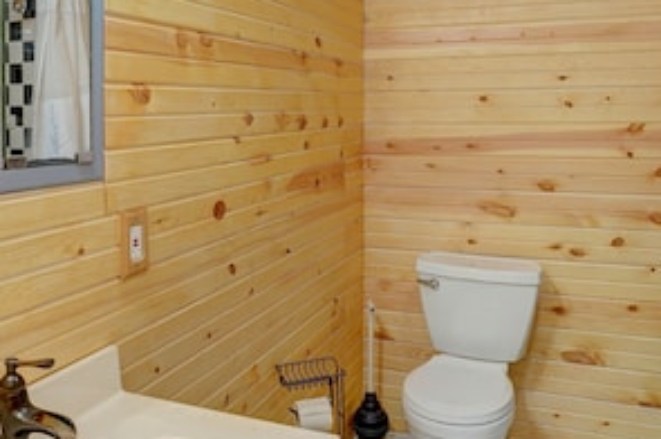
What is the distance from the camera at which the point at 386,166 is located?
2839 mm

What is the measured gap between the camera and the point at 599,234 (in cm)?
261

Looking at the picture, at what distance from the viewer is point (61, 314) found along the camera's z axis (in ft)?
4.15

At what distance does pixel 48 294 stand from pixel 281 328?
1.03 meters

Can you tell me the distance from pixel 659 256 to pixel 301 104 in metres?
1.47

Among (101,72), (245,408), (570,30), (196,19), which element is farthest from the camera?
(570,30)

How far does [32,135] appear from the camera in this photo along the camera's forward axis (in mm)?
1179

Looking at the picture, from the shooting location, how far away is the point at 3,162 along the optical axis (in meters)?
1.13

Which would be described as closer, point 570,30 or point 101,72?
point 101,72

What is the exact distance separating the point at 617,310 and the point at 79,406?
2.07 meters

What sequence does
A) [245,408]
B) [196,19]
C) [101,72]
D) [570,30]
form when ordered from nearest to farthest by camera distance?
1. [101,72]
2. [196,19]
3. [245,408]
4. [570,30]

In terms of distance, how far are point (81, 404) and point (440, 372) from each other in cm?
145

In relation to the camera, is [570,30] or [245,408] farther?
[570,30]

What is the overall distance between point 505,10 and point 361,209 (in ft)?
3.36

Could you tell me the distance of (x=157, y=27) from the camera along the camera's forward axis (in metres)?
1.45

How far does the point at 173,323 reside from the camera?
161 cm

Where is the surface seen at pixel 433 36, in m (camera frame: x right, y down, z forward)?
(0.43, -0.78, 2.68)

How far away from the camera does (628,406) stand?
2693 millimetres

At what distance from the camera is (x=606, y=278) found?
8.63 ft

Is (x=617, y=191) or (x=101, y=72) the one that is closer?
(x=101, y=72)

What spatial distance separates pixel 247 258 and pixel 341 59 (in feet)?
3.34

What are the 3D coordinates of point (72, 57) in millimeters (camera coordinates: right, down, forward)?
(-516, -325, 1227)

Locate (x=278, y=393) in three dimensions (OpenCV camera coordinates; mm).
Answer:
(-174, 543, 2174)
